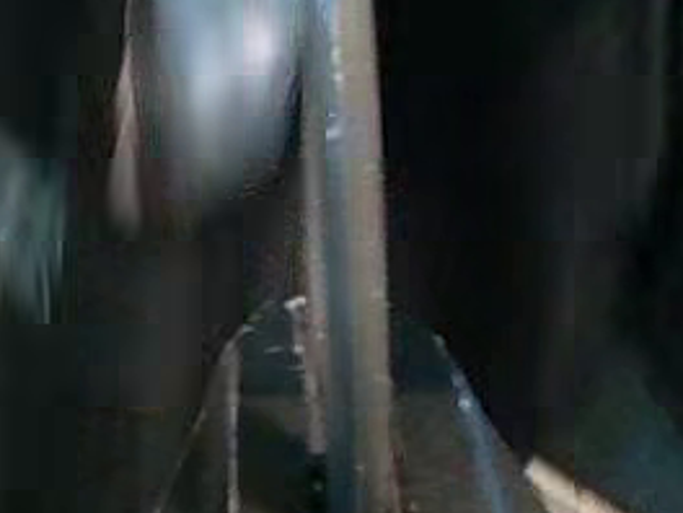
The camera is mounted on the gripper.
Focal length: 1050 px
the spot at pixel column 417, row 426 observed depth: 8 centimeters
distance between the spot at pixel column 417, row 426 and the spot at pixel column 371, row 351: 1 centimeter
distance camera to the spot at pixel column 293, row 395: 8 centimeters
